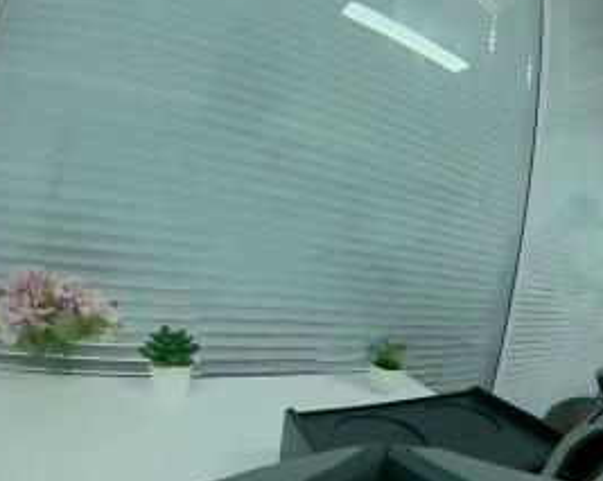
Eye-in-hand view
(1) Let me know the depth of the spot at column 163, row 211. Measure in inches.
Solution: 18.8 in
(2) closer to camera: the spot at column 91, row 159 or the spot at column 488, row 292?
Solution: The spot at column 91, row 159
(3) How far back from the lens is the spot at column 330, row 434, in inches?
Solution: 10.2 in
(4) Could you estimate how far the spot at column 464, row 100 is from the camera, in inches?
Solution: 24.9 in
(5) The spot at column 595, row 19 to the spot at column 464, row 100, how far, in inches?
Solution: 31.2 in
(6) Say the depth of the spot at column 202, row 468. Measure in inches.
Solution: 11.3 in
